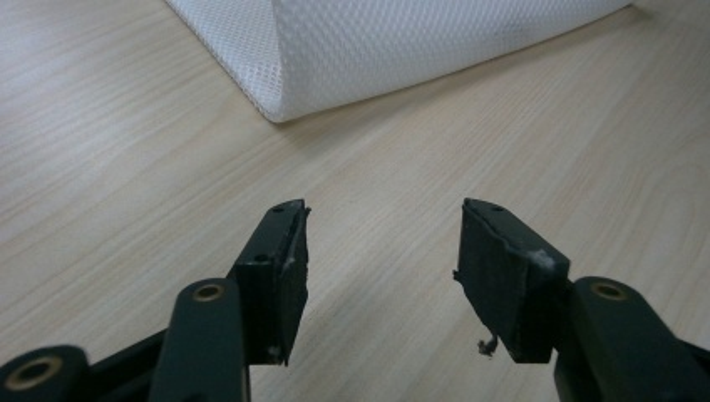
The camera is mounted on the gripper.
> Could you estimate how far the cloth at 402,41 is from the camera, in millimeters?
Roughly 182 mm.
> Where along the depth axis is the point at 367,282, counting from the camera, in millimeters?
Roughly 142 mm.
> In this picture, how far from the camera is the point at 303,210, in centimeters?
Roughly 9.6 cm.
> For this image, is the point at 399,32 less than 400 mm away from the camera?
Yes.
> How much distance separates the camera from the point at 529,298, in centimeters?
Roughly 7.1 cm.
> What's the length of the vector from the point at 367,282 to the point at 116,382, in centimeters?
Roughly 9.3 cm.
